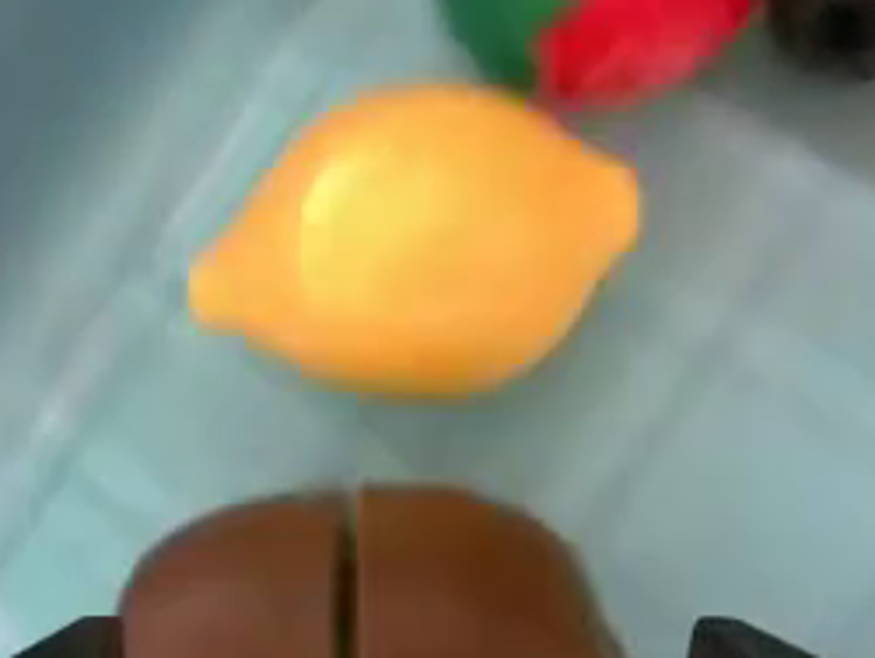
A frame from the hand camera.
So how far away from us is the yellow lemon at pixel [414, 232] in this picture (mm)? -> I'd estimate 133 mm.
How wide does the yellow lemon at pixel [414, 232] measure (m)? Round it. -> Around 0.04 m across.
